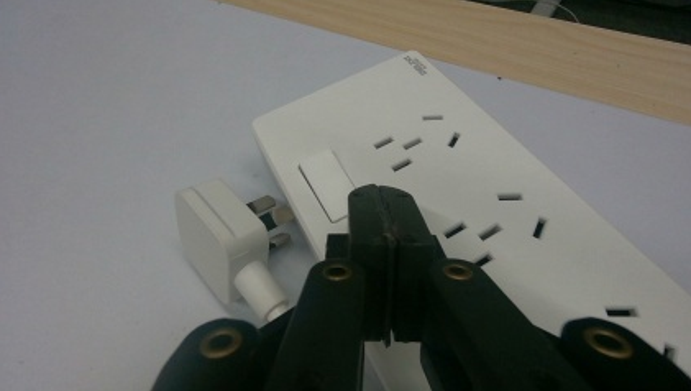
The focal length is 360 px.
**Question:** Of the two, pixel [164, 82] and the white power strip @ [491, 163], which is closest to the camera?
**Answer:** I'd say the white power strip @ [491, 163].

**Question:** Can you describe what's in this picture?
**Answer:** A black gripper is held over a white power strip with a switch and several socket openings, with a white plug lying beside it on a pale surface.

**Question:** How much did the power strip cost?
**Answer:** I can't tell its price from the photo.

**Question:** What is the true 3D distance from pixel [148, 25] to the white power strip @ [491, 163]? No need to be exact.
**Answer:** Best guess: 247 mm.

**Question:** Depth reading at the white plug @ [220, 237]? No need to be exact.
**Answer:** 110 mm.

